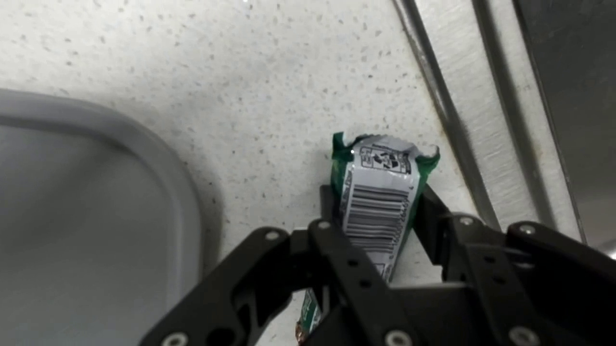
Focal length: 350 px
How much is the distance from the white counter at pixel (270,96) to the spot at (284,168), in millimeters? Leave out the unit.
37
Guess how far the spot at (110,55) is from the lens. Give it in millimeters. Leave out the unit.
154
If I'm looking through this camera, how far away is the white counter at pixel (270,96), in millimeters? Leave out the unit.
164
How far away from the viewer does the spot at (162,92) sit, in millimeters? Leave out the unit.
161
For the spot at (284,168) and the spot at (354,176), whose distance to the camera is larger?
spot at (284,168)
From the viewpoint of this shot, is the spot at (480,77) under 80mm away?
Nope.
